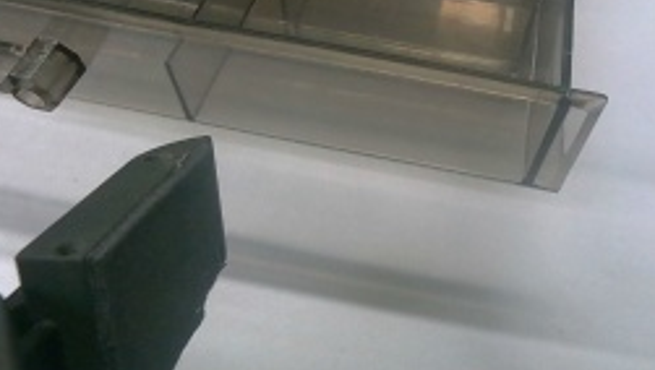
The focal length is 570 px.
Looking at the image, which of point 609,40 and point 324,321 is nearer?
point 324,321

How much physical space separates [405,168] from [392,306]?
0.043m

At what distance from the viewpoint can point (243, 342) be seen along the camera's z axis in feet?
0.458

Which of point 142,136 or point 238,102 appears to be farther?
point 142,136

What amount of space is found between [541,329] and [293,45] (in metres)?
0.092

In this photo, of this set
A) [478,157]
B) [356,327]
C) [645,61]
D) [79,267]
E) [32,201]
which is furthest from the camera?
[645,61]

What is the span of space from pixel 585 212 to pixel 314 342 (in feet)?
0.276

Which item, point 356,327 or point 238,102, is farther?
point 356,327

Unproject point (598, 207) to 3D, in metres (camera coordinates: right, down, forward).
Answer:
(0.079, 0.007, 0.155)

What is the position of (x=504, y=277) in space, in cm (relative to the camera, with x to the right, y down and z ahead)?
(4.7, 2.4, 14.5)

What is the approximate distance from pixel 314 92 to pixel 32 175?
0.096 m

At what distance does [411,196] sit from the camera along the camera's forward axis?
0.160 meters

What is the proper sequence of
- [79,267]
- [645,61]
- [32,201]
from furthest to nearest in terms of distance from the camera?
[645,61] > [32,201] > [79,267]

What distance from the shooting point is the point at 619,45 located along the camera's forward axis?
191 millimetres

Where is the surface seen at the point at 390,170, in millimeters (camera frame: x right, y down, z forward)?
(19, -4, 165)

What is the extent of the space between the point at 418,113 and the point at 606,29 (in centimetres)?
13.1

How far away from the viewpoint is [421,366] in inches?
5.27

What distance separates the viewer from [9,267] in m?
0.152

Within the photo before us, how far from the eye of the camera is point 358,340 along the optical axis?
5.44 inches

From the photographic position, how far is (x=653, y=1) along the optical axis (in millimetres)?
203

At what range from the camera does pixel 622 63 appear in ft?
0.612

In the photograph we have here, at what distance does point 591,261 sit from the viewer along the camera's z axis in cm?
14.6

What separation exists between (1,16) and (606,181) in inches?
6.06
